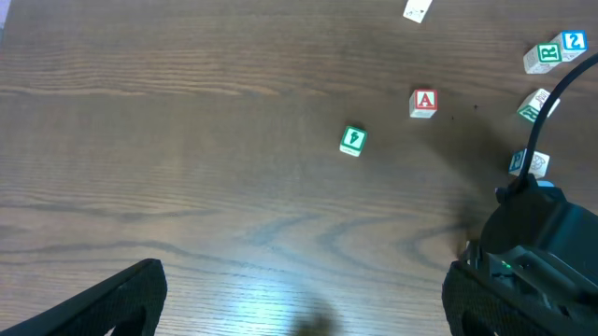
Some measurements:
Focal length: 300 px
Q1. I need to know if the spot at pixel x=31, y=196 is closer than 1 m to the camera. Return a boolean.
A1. True

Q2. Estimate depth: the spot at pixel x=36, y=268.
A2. 447 mm

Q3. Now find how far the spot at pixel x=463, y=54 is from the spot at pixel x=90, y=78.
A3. 603 mm

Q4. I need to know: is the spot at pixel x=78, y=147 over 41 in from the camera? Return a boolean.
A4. False

